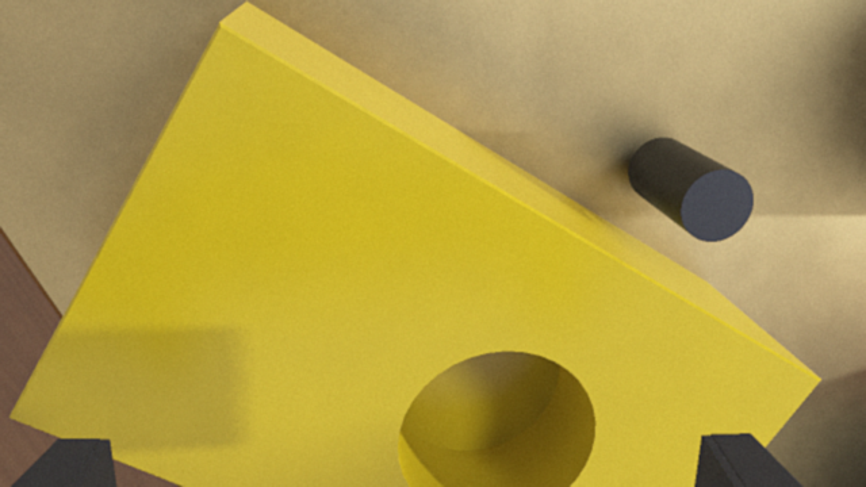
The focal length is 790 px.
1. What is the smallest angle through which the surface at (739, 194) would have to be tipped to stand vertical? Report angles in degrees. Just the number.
90
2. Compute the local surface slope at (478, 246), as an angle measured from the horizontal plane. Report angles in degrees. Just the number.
0
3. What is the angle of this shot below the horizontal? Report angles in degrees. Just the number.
68
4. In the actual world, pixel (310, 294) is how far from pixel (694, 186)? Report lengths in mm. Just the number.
83
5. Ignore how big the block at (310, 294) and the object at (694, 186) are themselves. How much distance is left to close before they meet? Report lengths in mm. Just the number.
10
